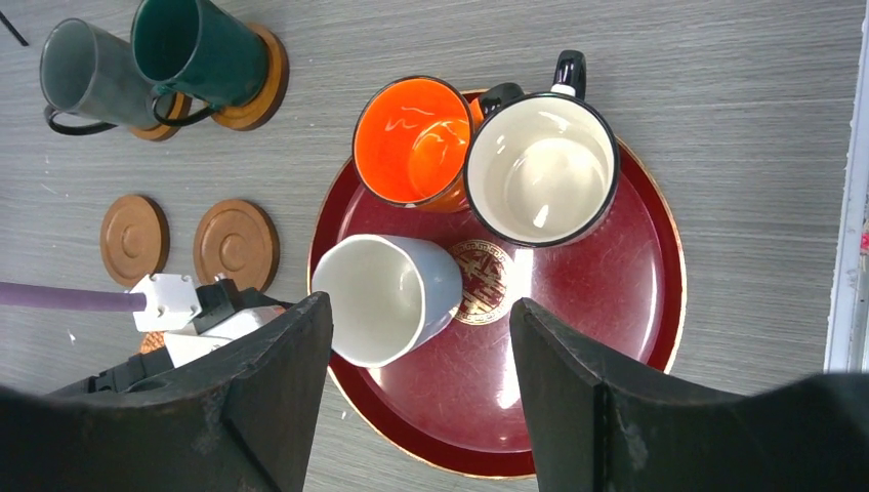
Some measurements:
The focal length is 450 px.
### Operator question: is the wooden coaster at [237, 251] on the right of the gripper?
Nope

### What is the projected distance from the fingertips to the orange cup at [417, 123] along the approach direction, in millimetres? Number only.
227

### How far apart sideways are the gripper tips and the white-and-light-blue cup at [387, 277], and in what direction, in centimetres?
left by 2.6

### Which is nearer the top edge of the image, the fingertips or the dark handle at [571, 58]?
The dark handle at [571, 58]

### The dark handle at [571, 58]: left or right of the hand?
right

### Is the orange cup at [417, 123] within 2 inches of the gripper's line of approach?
Nope

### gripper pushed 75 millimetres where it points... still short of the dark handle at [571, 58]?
Yep

